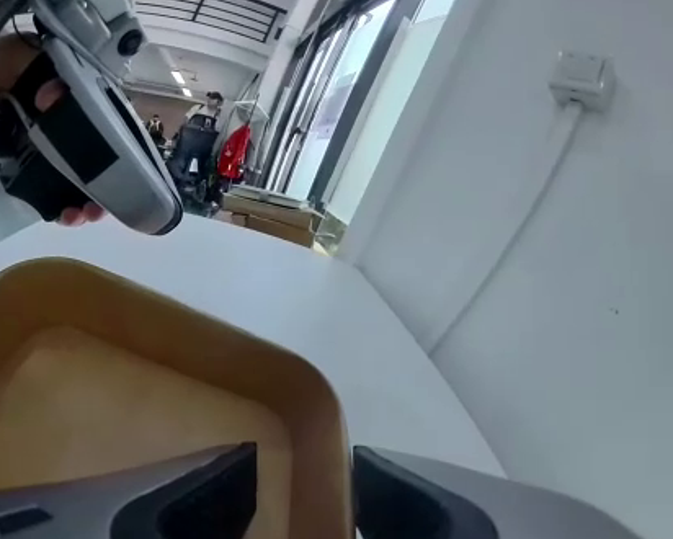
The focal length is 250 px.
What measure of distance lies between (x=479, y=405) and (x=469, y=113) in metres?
0.524

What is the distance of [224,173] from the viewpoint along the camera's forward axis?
102.98 inches

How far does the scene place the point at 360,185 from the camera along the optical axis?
1.377 m

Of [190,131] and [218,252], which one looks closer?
[218,252]

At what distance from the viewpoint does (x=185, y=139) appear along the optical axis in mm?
2539

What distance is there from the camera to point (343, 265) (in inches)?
23.53

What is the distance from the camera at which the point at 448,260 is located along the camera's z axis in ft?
1.411

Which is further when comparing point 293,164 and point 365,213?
point 293,164

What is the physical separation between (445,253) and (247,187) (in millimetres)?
608

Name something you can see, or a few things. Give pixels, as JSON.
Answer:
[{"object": "container", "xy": [64, 396]}]

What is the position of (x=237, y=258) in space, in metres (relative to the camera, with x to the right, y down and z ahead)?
(-0.157, -0.021, 0.379)

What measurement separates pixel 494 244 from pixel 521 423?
0.856 ft

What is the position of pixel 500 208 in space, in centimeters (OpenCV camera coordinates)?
(26.1, -10.5, 37.2)

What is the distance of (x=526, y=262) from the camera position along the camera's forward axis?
321mm

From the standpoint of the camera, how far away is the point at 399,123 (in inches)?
23.01

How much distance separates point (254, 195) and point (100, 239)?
1.595 feet

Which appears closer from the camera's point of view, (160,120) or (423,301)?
(423,301)

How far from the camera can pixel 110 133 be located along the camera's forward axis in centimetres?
7.4
